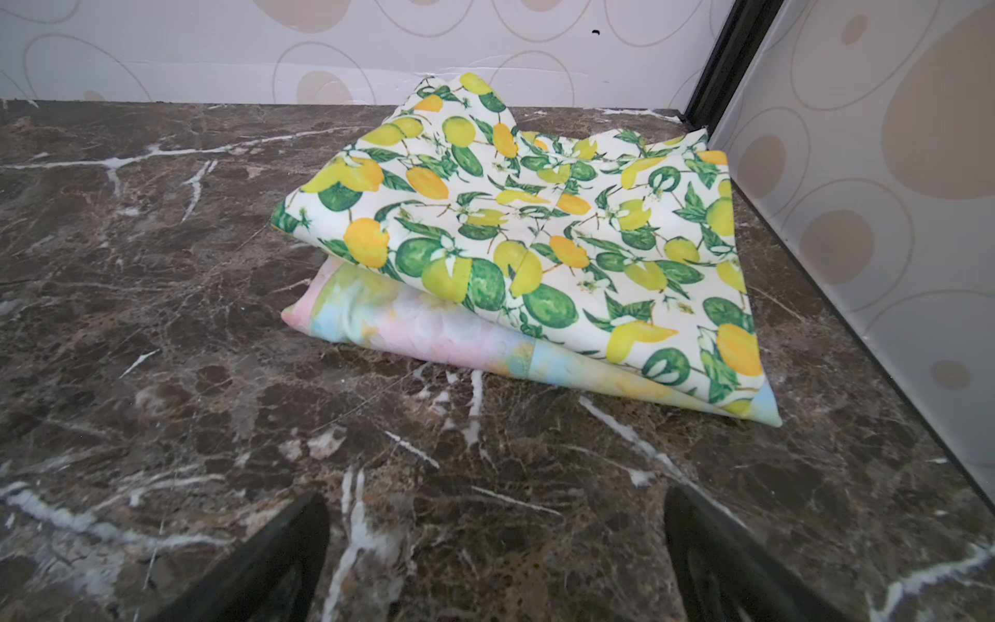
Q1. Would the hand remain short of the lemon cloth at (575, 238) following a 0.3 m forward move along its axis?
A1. No

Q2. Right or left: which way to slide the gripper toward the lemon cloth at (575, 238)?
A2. Should be right.

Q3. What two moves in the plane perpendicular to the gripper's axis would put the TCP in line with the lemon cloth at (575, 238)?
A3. You'd move 0.043 m right and 0.034 m up.

